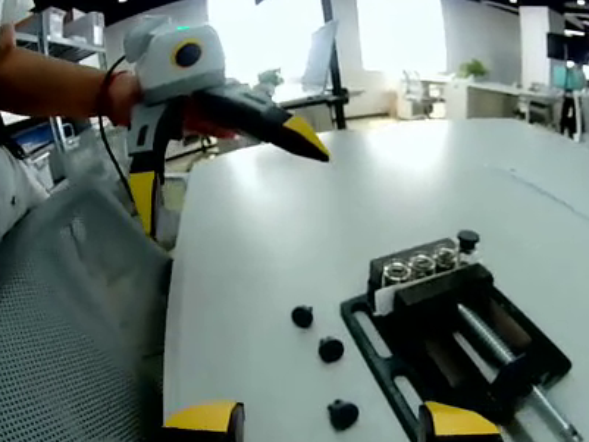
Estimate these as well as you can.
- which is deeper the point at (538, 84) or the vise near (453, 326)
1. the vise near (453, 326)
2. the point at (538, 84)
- 2
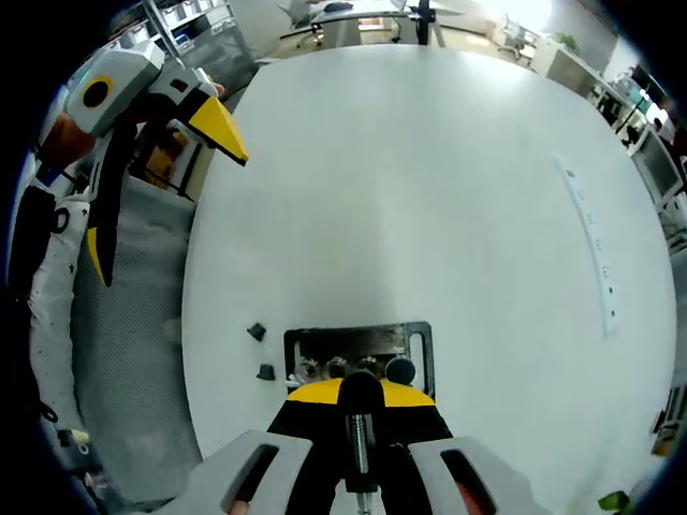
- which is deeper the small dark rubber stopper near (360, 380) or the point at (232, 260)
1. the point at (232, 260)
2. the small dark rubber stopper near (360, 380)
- 1
